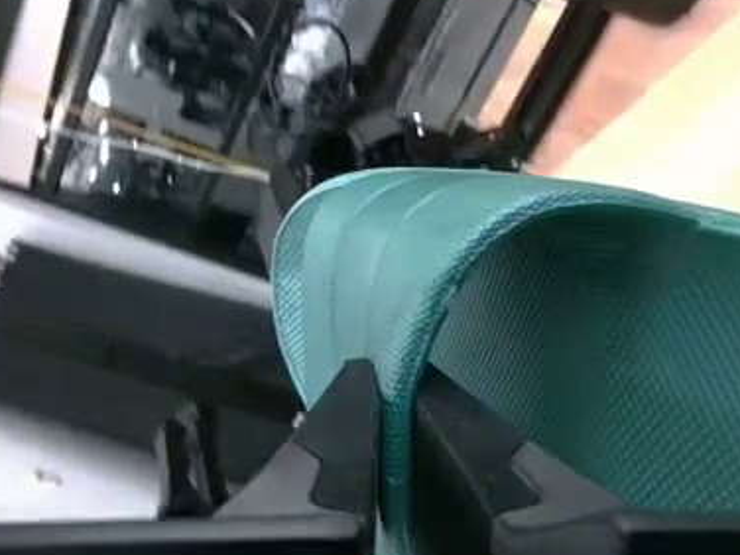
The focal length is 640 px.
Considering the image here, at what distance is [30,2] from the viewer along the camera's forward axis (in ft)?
10.83

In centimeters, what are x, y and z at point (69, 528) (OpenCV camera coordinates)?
(-1.6, 1.4, 3.3)

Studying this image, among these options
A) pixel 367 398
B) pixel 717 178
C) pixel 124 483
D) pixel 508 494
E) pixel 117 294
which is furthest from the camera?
pixel 117 294

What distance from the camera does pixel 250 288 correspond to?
415.0 cm

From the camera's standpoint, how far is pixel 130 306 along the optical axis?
3715mm

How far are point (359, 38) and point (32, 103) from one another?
3.12 m

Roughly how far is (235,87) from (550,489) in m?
3.90

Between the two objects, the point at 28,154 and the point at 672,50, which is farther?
the point at 28,154

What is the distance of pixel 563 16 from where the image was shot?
2.623 ft

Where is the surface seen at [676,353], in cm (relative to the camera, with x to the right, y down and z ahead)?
(6.1, 1.5, 13.0)

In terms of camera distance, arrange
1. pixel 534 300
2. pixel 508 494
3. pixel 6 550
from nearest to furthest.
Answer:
pixel 6 550 < pixel 508 494 < pixel 534 300

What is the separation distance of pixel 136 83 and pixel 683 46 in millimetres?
3518

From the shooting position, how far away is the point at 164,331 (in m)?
3.71

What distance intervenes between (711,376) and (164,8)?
3.81 m

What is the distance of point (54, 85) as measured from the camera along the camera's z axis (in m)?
3.51

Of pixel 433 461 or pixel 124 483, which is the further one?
pixel 124 483

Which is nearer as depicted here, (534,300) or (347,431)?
(347,431)

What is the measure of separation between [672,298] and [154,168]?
13.125ft

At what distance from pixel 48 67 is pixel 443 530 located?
403.0cm

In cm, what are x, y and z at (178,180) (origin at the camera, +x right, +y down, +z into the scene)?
(-118.7, -60.0, 388.1)

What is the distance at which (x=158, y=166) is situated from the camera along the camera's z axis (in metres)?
3.82

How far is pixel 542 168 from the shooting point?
0.75m

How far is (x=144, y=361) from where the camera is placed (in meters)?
0.78
